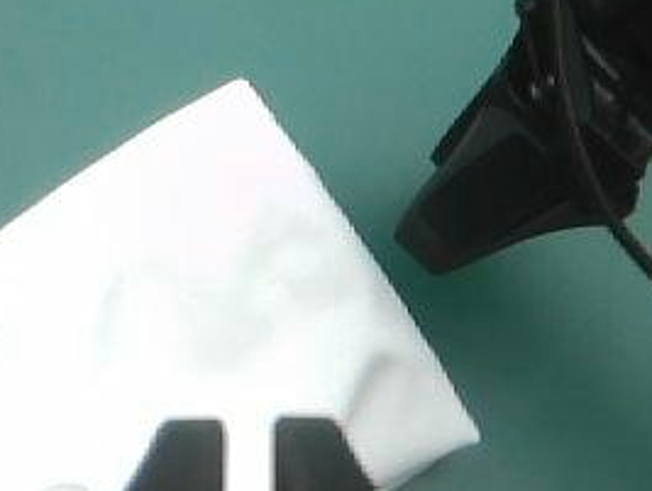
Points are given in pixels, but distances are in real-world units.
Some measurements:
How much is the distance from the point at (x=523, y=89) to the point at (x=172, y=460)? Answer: roughly 0.267 metres
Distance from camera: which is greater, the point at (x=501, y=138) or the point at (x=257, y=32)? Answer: the point at (x=257, y=32)
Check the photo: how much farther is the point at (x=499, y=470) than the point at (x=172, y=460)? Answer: roughly 0.336 metres
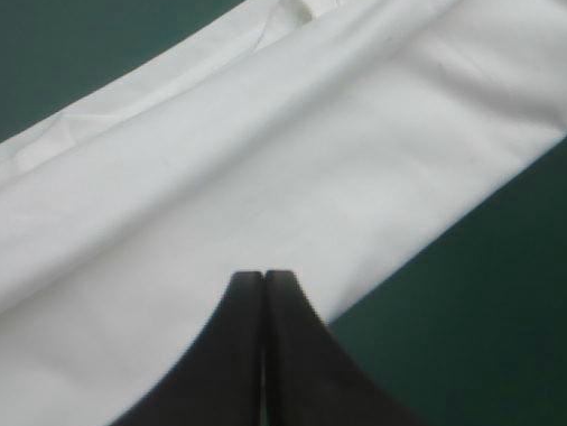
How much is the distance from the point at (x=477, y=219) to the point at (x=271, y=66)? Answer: roughly 0.145 metres
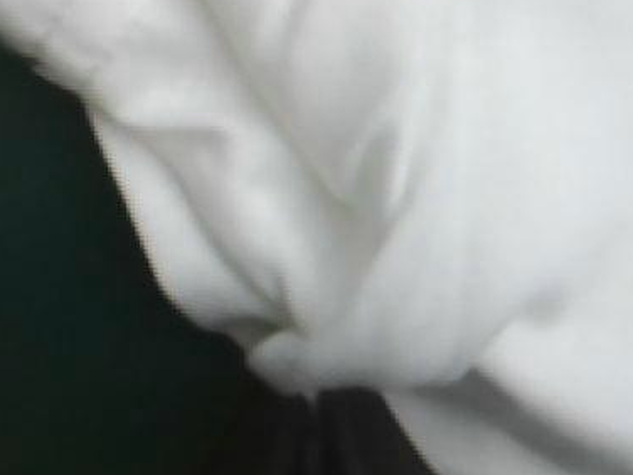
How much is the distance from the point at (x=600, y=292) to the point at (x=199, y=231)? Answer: roughly 0.052 metres
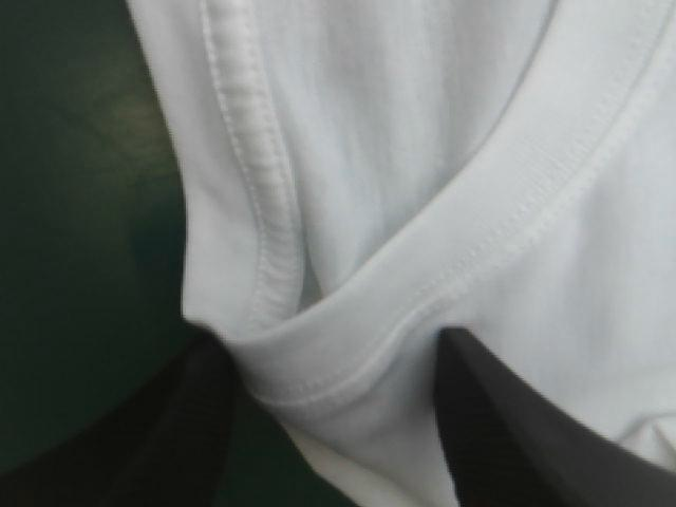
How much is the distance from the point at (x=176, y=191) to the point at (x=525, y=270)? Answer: roughly 0.077 metres
